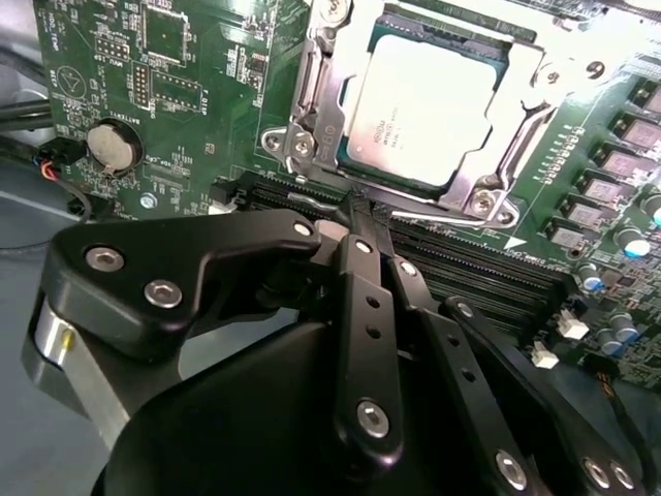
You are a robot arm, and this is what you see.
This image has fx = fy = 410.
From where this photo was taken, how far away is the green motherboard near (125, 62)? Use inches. about 6.0 in
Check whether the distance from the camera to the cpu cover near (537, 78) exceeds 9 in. no
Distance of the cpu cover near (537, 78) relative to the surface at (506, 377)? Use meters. about 0.090 m
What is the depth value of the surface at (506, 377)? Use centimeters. about 9.7 cm
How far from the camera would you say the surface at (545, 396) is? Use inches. about 3.6 in
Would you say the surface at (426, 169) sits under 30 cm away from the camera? yes
